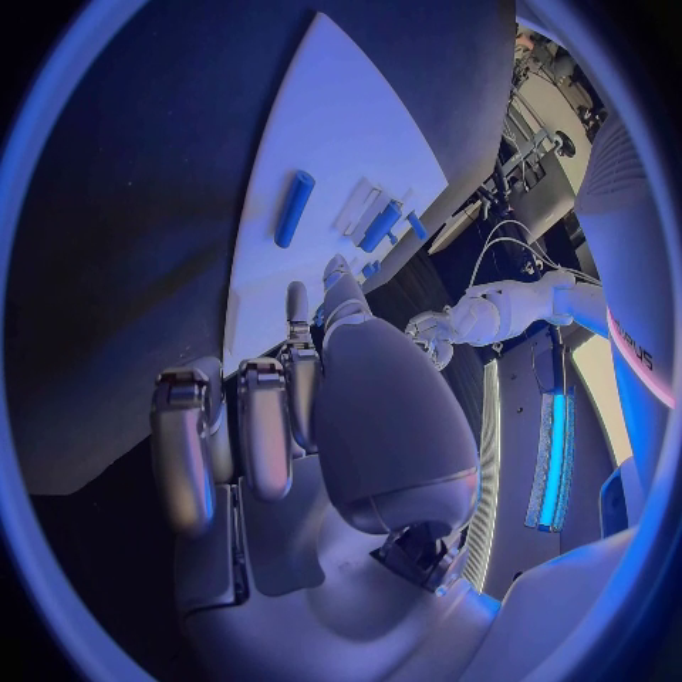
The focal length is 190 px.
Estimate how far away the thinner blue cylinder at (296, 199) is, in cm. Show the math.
Real size ≈ 4.8 cm
Edges: (278, 244), (307, 173)
Size in the image = √((307 − 278)² + (244 − 173)²) = 77 px
Distance = focal length × real size ÷ size in the image = 190 × 4.8 ÷ 77 = 11.8 cm
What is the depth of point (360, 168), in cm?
14.2
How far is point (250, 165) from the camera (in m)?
0.087
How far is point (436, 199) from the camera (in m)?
0.346
